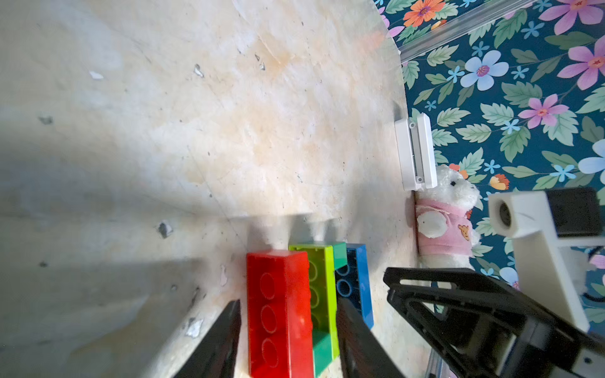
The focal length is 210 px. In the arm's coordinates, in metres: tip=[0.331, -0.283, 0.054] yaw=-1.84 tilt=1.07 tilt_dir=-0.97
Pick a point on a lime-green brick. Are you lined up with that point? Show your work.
Lime-green brick: at (322, 281)
Going straight down, the gripper lands at: (238, 298)
Error right in the picture: about 0.044 m
Error up in the picture: about 0.006 m
Picture right, in the arm's axes = (cos(yaw), sin(yaw)) = (cos(-1.84), sin(-1.84)) = (-0.266, -0.964)
Picture up, in the arm's axes = (-sin(yaw), cos(yaw)) = (0.964, -0.266)
Move = error right * picture right + error up * picture up = 0.044 * (-0.266, -0.964) + 0.006 * (0.964, -0.266) = (-0.006, -0.044) m
Goal = tip + move = (0.331, -0.283) + (-0.006, -0.044) = (0.325, -0.327) m
Length of the move = sqrt((-0.006)^2 + (-0.044)^2) = 0.044 m
Lined up (within 0.02 m)? 0.044 >= 0.02, so no
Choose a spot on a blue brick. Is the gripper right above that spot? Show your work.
Blue brick: at (351, 276)
Going straight down, the gripper lands at: (238, 298)
Error right in the picture: about 0.085 m
Error up in the picture: about 0.006 m
Picture right, in the arm's axes = (cos(yaw), sin(yaw)) = (cos(-1.84), sin(-1.84)) = (-0.266, -0.964)
Picture up, in the arm's axes = (-sin(yaw), cos(yaw)) = (0.964, -0.266)
Move = error right * picture right + error up * picture up = 0.085 * (-0.266, -0.964) + 0.006 * (0.964, -0.266) = (-0.017, -0.084) m
Goal = tip + move = (0.331, -0.283) + (-0.017, -0.084) = (0.314, -0.367) m
Length of the move = sqrt((-0.017)^2 + (-0.084)^2) = 0.086 m
Lined up (within 0.02 m)? 0.086 >= 0.02, so no
